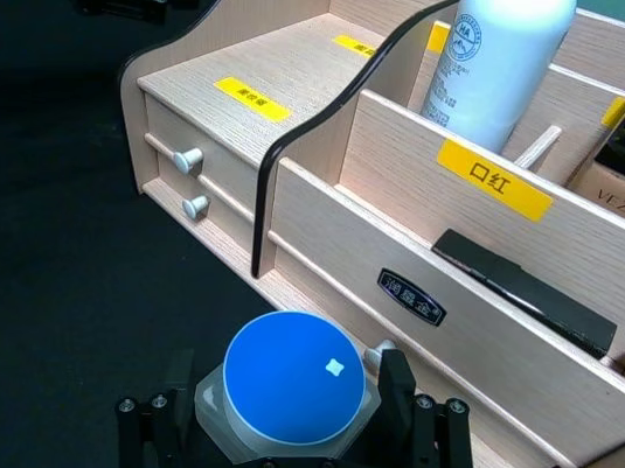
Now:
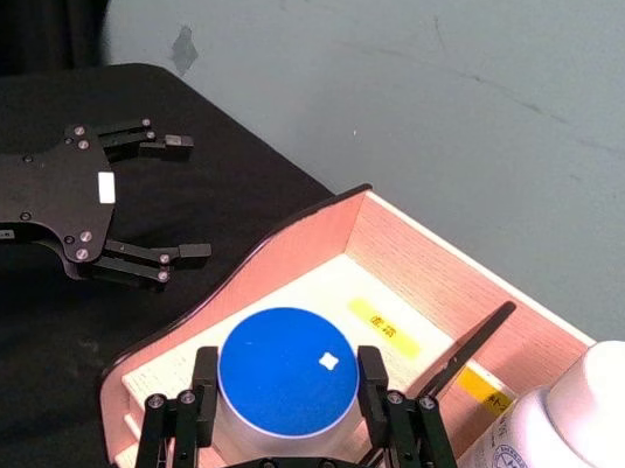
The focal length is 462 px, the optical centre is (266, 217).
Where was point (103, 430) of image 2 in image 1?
[127, 145]
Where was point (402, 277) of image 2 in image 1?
[381, 12]
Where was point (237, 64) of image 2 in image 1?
out of view
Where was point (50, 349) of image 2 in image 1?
[73, 129]
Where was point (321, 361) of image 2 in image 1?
moved
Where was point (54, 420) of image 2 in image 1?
[85, 171]
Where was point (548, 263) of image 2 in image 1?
hidden
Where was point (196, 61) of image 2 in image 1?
out of view
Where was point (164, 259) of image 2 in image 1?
out of view
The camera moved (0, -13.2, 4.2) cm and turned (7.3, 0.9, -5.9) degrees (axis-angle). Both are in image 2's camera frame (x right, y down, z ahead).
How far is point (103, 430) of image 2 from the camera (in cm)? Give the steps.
Match in image 1: (127, 145)
Lens distortion: small
With the camera's turn undone = (127, 145) rotated by (-7.3, -0.9, 5.9) degrees = (126, 190)
Disparity in y = 190 - 430 = -240 px
Pixels from centre = 190 - 217 = -27 px
Depth = (focal length * move down - pixels from centre * move ahead) / disparity = (462 * (-13.2) - (-27) * 4.2) / (-240) = (-6098.4 - (-113.4)) / (-240) = -5985 / (-240) = 24.9 cm
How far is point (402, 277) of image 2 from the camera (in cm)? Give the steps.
Match in image 1: (381, 12)
Lens distortion: small
With the camera's turn undone = (381, 12) rotated by (-7.3, -0.9, 5.9) degrees = (385, 91)
Disparity in y = 91 - 277 = -186 px
Pixels from centre = 91 - 217 = -126 px
Depth = (focal length * move down - pixels from centre * move ahead) / disparity = (462 * (-13.2) - (-126) * 4.2) / (-186) = (-6098.4 - (-529.2)) / (-186) = -5569.2 / (-186) = 29.9 cm
